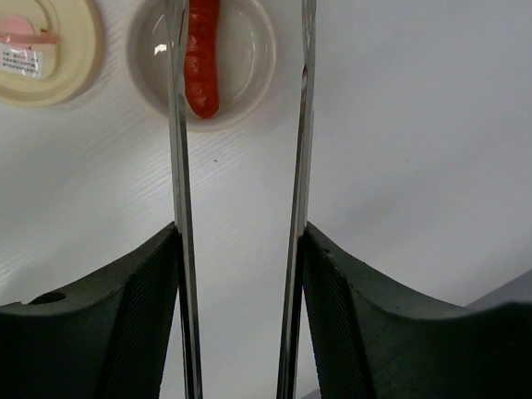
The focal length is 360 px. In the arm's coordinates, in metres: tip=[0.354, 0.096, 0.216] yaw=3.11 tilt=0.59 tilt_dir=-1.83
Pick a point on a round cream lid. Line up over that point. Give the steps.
Round cream lid: at (28, 27)
Spot straight below the gripper: (209, 139)
Gap right in the image ≈ -0.136 m
Gap up in the image ≈ 0.092 m
Image right, in the arm's axes = (cos(yaw), sin(yaw)) = (cos(3.11), sin(3.11)) = (-1.000, 0.032)
Image up, in the arm's axes = (-sin(yaw), cos(yaw)) = (-0.032, -1.000)
Move = gap right * image right + gap up * image up = -0.136 * (-1.000, 0.032) + 0.092 * (-0.032, -1.000) = (0.133, -0.096) m
Target = tip + move = (0.354, 0.096) + (0.133, -0.096) = (0.487, 0.000) m
Distance to move = sqrt(0.133^2 + (-0.096)^2) = 0.164 m
Lined up to begin with (within 0.02 m)? 0.164 >= 0.02, so no
